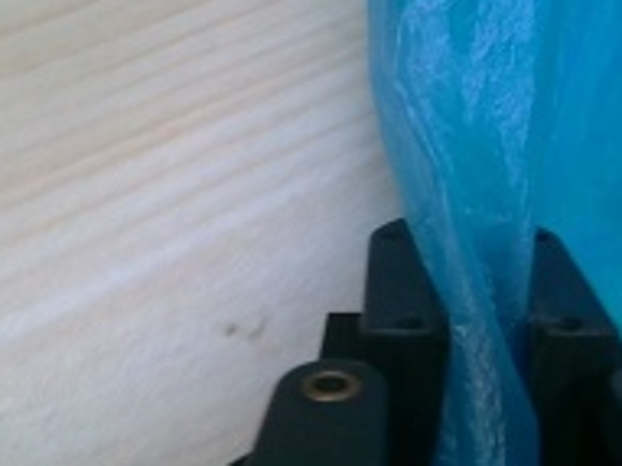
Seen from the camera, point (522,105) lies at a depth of 10.9 cm.
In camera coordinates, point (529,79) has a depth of 11.1 cm.
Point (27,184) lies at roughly 13.1 cm from the camera.
